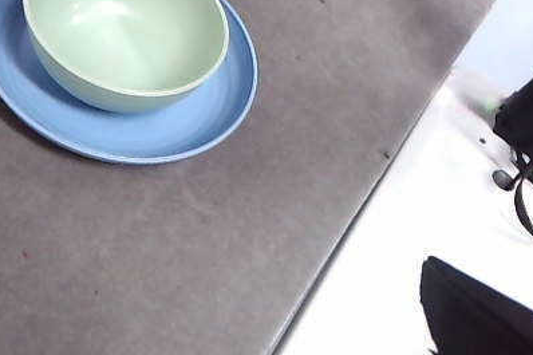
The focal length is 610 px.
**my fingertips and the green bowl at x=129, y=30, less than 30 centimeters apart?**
no

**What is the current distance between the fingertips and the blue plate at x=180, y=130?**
30.5 centimeters

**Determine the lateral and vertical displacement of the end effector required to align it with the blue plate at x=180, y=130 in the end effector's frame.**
left by 1.3 centimeters / down by 7.8 centimeters

